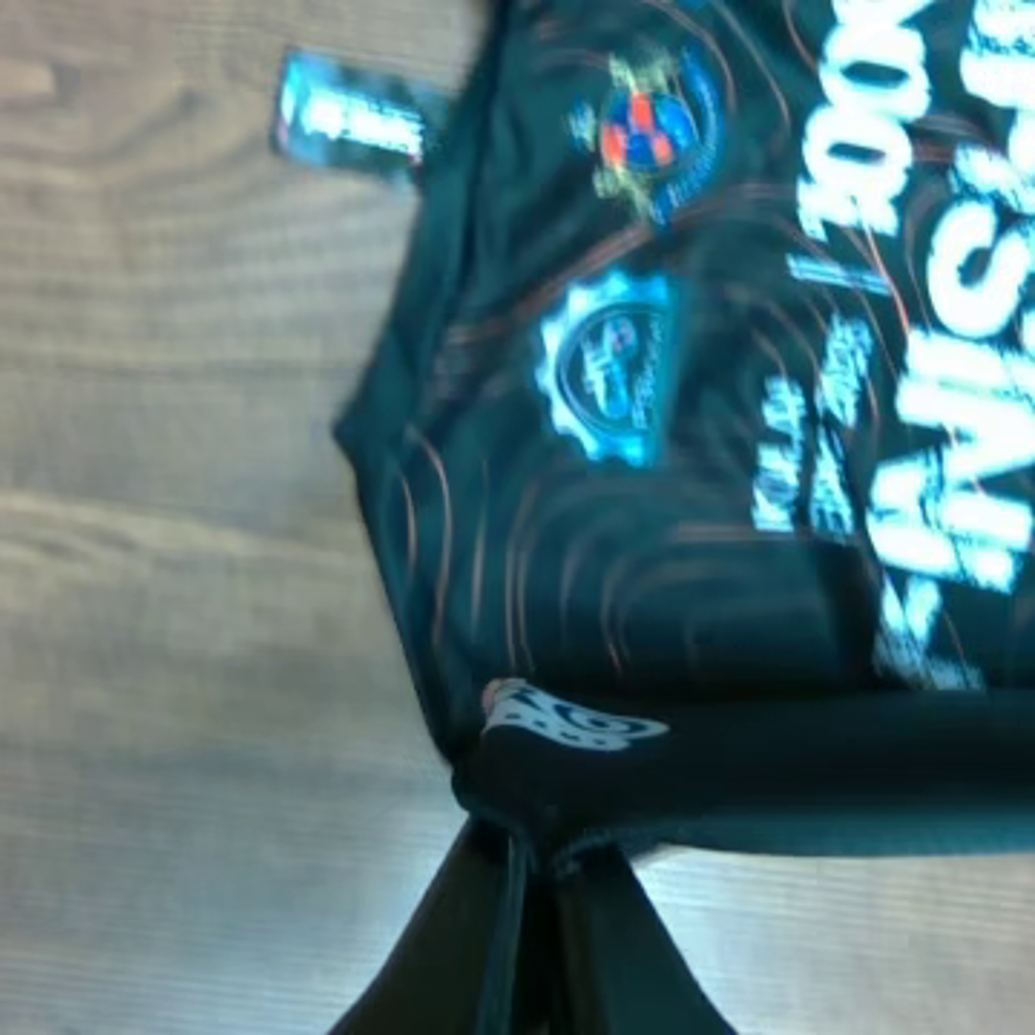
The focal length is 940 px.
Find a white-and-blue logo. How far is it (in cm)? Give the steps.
Pixel: (608, 332)
Edges: (593, 458), (617, 272)
Span in the image = sqrt((617 - 593)**2 + (458 - 272)**2) = 188 px
True span ~ 5.5 cm
Distance = focal length * true span / span in the image = 940 * 5.5 / 188 = 27.5 cm
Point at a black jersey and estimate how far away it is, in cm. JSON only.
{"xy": [915, 378], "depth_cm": 28.5}
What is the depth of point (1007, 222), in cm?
28.2
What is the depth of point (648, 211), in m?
0.276
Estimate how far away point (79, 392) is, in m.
0.270
